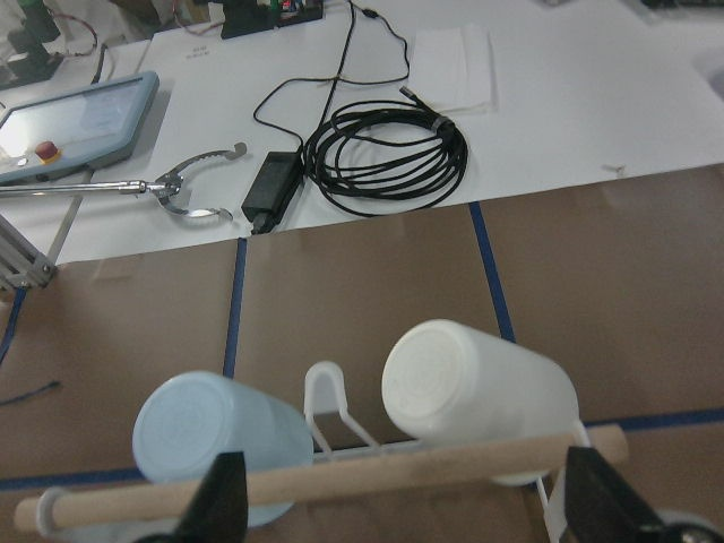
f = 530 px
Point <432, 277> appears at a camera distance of 47 cm.
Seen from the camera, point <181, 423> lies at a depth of 25 cm.
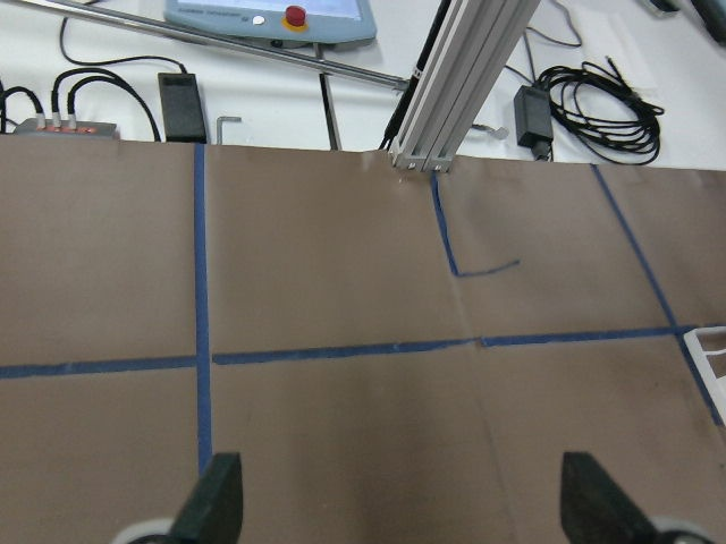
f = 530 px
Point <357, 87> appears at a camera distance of 75 cm.
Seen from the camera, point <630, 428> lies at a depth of 49 cm.
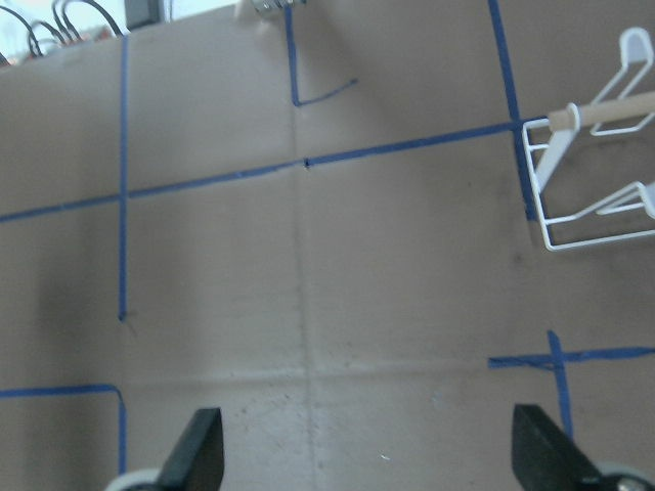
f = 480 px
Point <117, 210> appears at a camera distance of 62 cm.
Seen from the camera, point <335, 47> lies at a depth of 58 cm.
